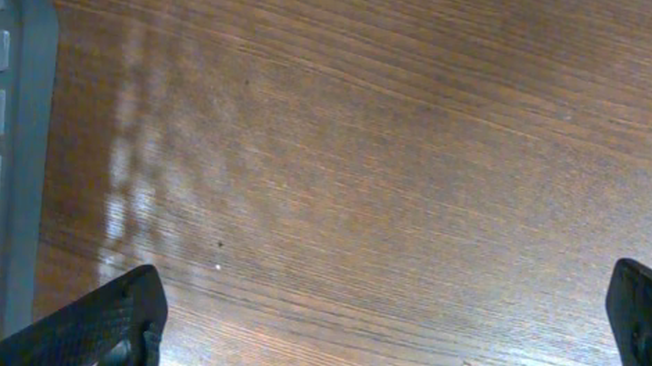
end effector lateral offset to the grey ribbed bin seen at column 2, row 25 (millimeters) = left by 196
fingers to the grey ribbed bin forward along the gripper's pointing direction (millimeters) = 154
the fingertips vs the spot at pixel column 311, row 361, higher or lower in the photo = higher
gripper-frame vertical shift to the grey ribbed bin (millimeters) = up by 20
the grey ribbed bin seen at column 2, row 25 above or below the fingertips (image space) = above
